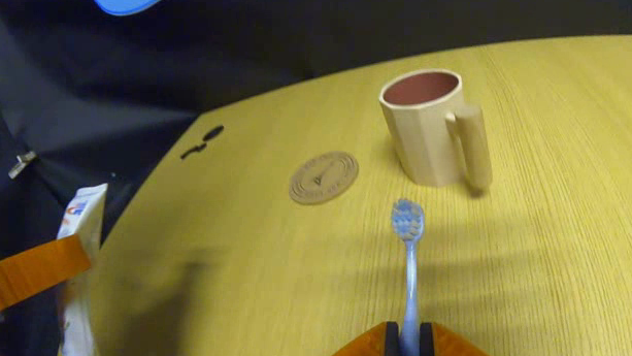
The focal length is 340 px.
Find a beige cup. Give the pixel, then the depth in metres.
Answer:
(430, 129), 0.264 metres

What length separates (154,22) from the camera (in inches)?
21.94

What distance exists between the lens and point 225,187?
0.49m

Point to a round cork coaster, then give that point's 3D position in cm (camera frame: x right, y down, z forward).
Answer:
(323, 176), at (0.8, -0.1, 39.9)

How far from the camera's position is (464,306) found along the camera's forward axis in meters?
0.20

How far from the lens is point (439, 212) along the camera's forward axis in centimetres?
27.7

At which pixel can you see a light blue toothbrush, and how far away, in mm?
(410,232), 156 mm

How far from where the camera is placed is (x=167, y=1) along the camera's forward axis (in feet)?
1.68

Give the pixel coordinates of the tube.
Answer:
(78,334)

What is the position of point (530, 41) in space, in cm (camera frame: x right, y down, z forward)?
(36.9, -29.1, 46.3)

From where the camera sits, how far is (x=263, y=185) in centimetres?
44.8

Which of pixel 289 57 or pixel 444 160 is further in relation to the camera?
pixel 289 57

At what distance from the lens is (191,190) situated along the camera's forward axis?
0.54m

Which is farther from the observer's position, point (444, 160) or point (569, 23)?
point (569, 23)

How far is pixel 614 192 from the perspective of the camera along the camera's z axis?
0.19 metres

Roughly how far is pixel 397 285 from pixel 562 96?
330 mm

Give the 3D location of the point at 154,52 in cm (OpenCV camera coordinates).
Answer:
(-38.1, -30.7, 62.8)

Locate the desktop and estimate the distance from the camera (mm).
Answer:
[621,217], 176 mm

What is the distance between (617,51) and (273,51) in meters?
0.63

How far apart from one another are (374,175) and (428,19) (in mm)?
356

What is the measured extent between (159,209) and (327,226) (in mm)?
370

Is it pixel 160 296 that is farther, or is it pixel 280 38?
pixel 280 38
